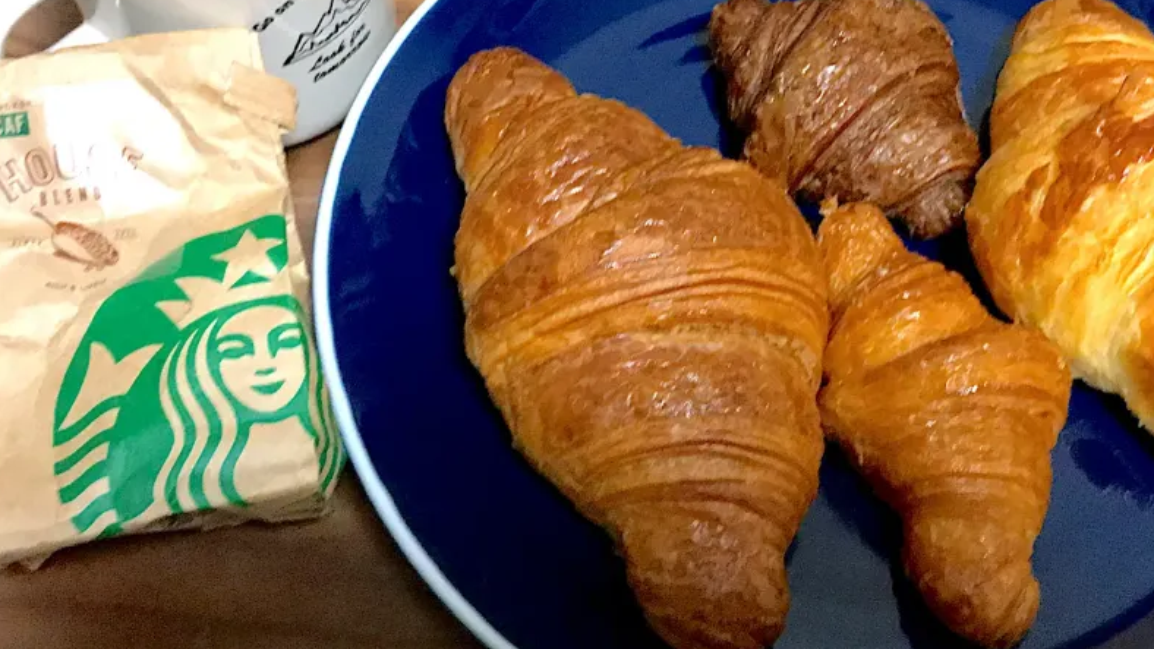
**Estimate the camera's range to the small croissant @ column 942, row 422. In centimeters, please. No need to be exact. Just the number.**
39

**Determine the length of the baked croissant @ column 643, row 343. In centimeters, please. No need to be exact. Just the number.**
15

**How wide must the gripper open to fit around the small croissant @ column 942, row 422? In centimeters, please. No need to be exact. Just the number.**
5

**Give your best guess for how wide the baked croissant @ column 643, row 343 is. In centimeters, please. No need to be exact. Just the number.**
8

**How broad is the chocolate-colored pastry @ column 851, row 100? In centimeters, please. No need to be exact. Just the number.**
6

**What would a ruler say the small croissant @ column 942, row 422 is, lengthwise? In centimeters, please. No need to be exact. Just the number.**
11

